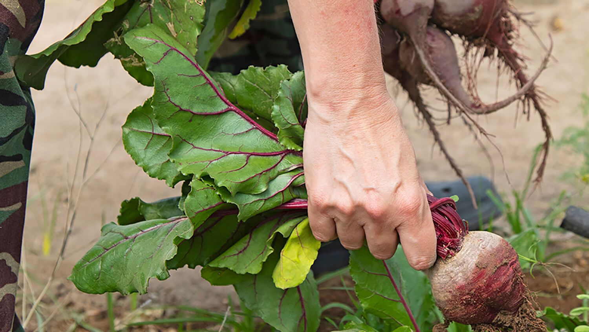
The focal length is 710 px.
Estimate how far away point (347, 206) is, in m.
0.461
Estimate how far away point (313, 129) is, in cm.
48.0
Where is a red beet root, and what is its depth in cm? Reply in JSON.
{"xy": [479, 280], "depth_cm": 49.9}
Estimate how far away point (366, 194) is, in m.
0.457
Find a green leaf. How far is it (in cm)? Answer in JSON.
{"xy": [208, 120], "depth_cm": 54.1}
